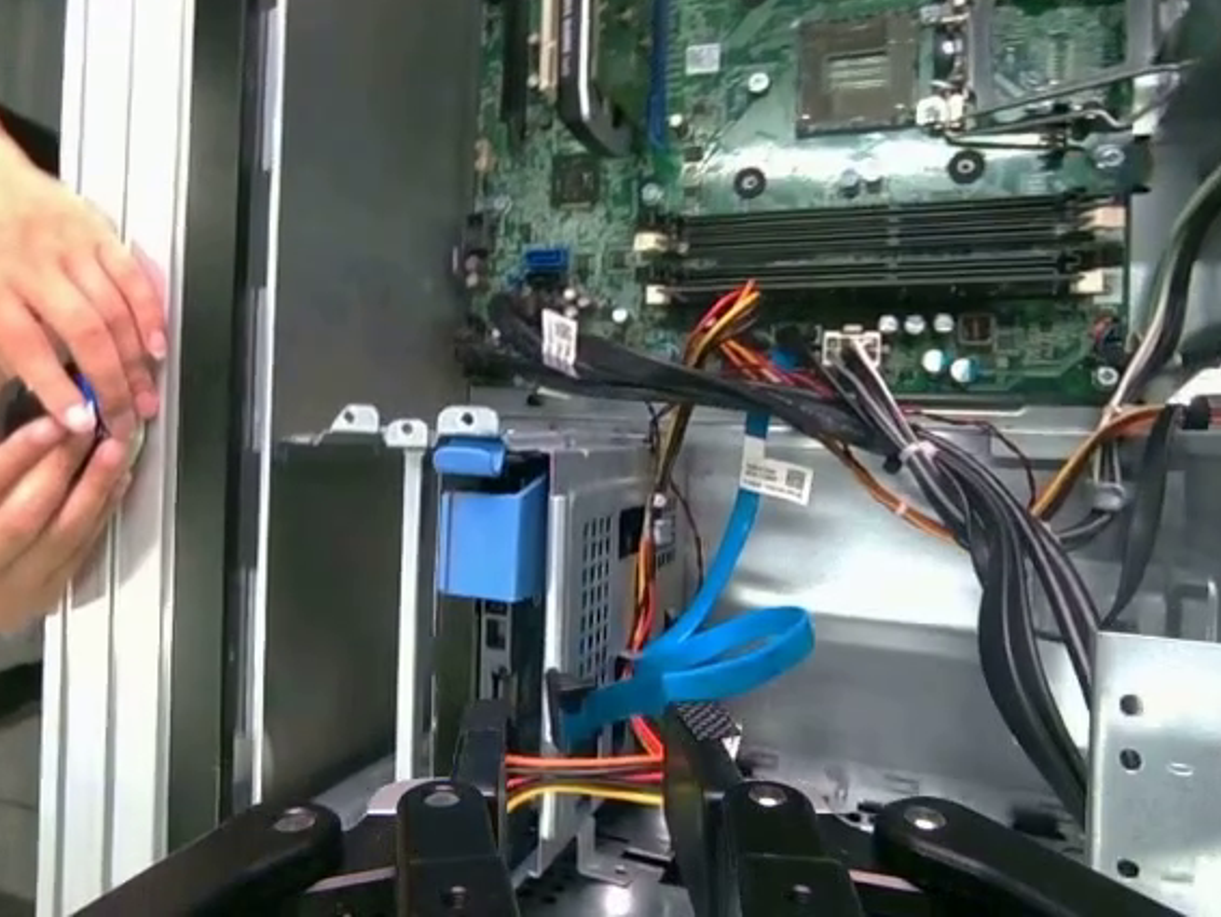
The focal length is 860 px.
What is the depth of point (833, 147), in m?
0.315
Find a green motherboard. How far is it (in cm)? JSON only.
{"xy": [766, 42], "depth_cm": 32.6}
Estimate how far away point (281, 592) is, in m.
0.247
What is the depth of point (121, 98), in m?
0.492
